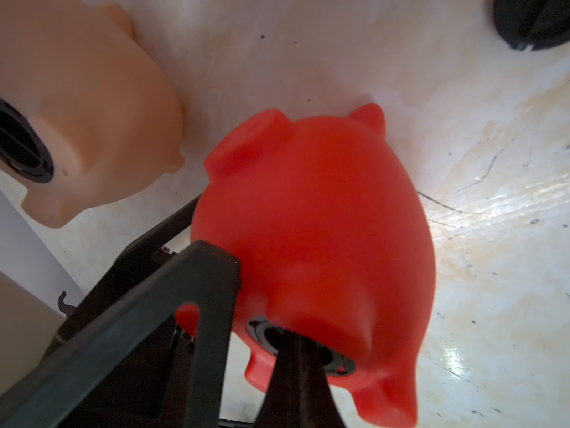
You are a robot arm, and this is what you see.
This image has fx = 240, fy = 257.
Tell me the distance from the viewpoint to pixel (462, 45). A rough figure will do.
10 centimeters
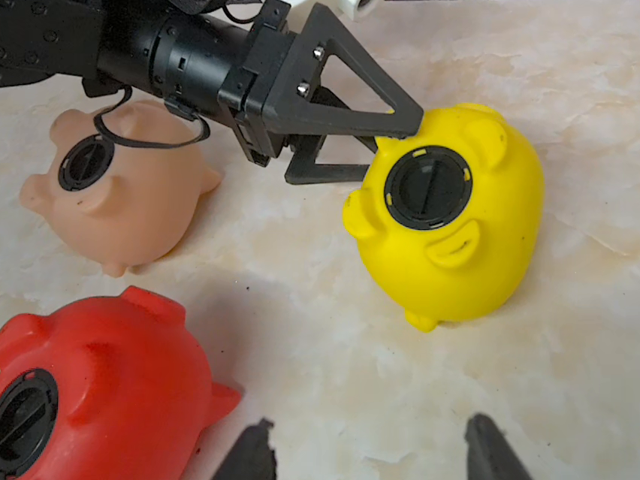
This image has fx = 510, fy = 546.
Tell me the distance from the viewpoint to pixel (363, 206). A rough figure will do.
26 centimeters
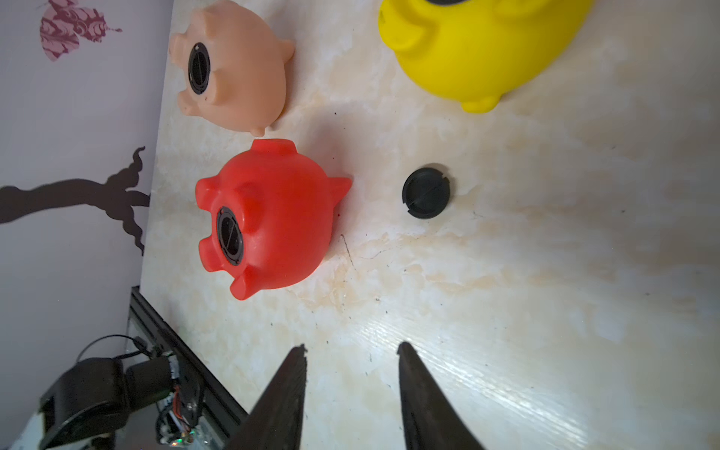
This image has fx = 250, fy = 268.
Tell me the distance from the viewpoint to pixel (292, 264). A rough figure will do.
20 centimeters
